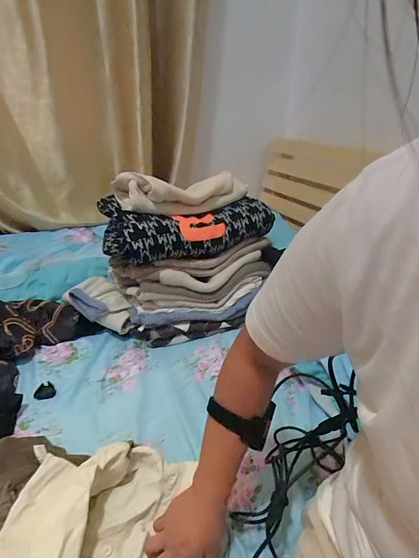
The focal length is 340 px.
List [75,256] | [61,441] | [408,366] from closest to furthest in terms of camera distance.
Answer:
[408,366], [61,441], [75,256]

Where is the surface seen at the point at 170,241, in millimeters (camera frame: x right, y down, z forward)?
(-89, -85, 763)

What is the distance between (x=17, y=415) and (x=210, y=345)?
0.425 m

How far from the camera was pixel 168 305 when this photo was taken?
2.678 feet

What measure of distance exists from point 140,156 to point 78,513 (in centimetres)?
119.2

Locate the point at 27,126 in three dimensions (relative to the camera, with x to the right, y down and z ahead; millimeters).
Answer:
(-512, -431, 950)

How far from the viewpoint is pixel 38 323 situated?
0.834 m

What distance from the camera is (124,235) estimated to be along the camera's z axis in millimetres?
742

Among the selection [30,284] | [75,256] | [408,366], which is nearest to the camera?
[408,366]

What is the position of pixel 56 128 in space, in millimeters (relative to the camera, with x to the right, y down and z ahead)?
(-450, -442, 989)

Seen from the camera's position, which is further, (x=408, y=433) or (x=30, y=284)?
(x=30, y=284)

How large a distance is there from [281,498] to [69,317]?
0.650 m

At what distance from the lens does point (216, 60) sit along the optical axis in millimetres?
1218

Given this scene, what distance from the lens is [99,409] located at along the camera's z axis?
67.3 cm

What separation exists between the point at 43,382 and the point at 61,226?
0.607 metres

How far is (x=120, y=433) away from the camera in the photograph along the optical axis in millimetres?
631

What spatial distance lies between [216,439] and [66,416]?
0.349 meters

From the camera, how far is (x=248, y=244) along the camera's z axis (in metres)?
0.910

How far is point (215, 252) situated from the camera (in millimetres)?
852

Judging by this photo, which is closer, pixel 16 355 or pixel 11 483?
pixel 11 483

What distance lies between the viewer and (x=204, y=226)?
826mm

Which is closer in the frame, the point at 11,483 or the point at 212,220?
the point at 11,483

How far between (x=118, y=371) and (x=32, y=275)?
1.264ft
